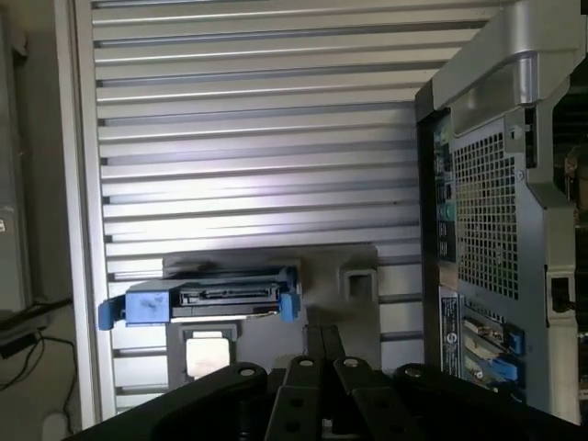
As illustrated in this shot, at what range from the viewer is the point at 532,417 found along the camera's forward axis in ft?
0.26

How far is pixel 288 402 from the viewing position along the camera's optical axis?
0.273ft

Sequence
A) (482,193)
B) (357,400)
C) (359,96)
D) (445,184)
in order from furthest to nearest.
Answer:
(359,96) > (445,184) > (482,193) > (357,400)

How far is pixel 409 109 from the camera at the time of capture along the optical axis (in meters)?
0.36

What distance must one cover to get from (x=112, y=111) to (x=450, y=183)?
0.34 metres

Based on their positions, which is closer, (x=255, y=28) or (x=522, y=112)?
(x=522, y=112)

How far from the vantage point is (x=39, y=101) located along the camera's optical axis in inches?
46.81

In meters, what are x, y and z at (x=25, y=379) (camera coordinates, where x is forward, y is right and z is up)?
(1.214, -0.911, -0.527)

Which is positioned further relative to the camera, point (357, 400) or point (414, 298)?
point (414, 298)

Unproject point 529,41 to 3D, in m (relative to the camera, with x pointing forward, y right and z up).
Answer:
(0.201, 0.133, 0.103)

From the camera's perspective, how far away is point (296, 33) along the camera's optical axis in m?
0.36

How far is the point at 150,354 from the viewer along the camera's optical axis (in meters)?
0.37

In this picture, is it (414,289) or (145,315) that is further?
(414,289)

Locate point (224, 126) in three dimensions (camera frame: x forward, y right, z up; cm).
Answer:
(36.7, -7.0, 10.0)

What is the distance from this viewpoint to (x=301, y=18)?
365 millimetres

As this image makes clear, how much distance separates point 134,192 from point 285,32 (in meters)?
0.22

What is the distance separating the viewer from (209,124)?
0.37 meters

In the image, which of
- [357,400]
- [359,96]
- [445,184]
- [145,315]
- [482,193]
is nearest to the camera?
[357,400]

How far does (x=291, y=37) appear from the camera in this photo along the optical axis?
36.5cm

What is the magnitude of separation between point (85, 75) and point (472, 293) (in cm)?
42.0

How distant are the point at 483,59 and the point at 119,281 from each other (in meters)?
0.37

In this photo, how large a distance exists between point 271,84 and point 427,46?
16.3cm

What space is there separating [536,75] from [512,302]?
14.0 cm
